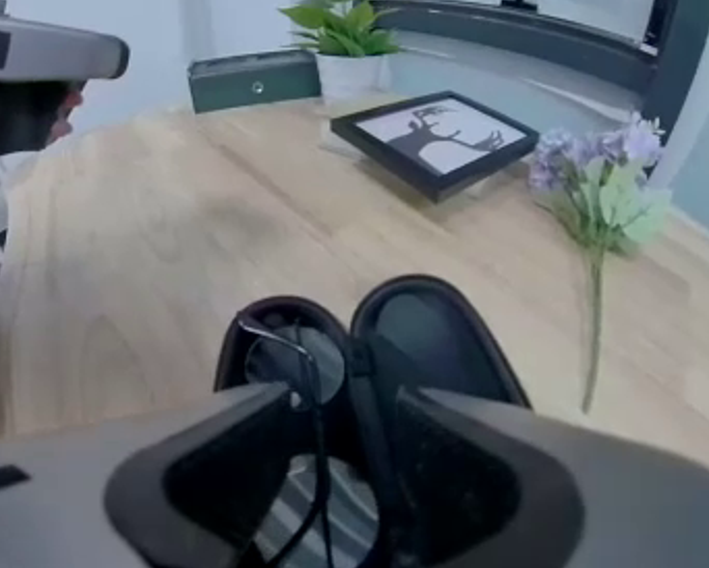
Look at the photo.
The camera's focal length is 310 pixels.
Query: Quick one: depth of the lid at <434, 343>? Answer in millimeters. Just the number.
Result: 171
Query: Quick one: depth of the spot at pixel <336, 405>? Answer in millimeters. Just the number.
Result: 154
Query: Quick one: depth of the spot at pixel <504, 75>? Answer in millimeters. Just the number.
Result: 668
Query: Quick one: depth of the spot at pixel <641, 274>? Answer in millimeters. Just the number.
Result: 240
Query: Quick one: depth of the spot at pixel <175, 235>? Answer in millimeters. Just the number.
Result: 262
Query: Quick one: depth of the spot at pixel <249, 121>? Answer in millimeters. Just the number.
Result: 451
